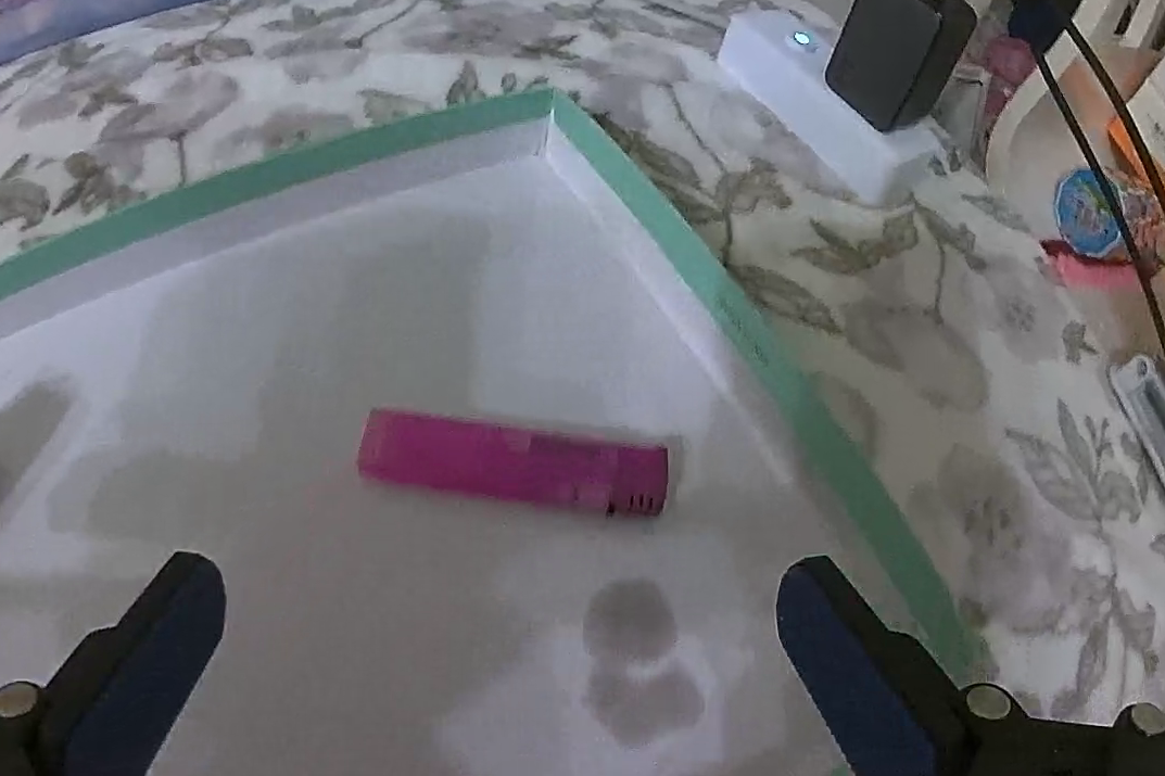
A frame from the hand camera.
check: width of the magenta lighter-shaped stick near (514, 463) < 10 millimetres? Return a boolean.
False
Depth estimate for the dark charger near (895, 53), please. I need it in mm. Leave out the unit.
212
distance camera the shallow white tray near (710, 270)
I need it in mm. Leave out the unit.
188
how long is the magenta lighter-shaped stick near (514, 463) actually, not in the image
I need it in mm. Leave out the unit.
80
